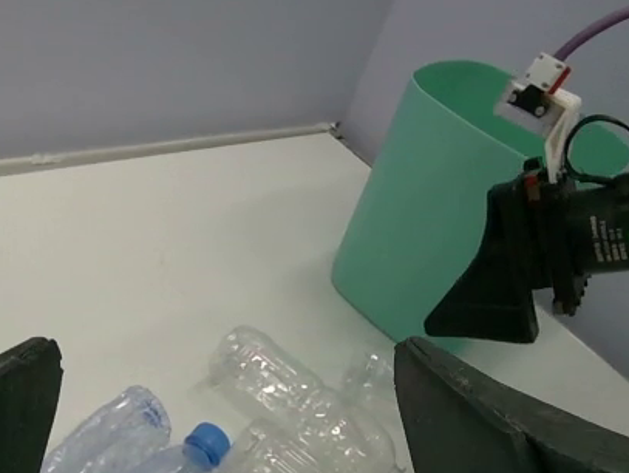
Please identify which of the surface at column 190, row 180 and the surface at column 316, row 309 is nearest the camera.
The surface at column 316, row 309.

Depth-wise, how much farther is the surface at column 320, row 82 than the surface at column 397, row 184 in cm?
42.4 centimeters.

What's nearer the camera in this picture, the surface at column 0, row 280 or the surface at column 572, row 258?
The surface at column 572, row 258.

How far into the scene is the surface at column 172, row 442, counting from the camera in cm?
48.1 centimeters.

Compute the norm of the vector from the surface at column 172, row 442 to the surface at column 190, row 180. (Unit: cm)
40.5 centimeters.

